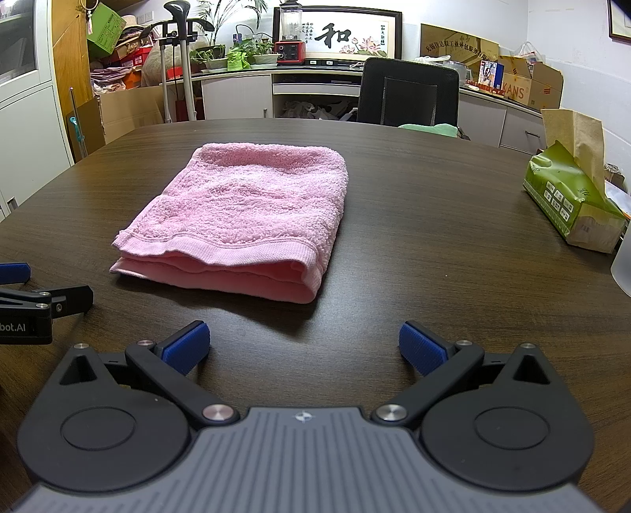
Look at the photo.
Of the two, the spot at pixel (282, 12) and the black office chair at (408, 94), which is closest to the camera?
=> The black office chair at (408, 94).
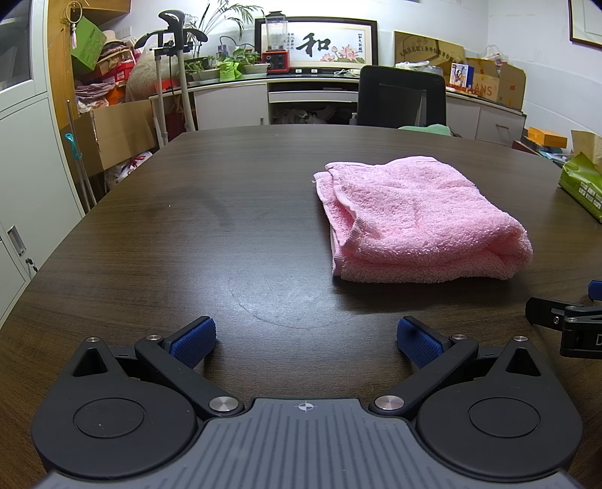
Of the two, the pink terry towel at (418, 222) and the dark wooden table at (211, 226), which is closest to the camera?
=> The pink terry towel.
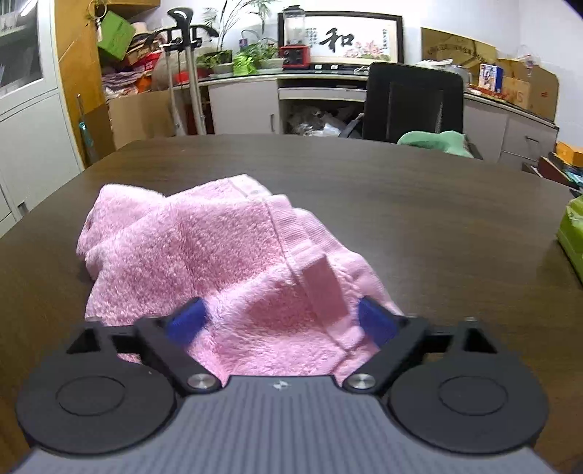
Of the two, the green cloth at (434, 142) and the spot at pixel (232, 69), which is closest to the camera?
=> The green cloth at (434, 142).
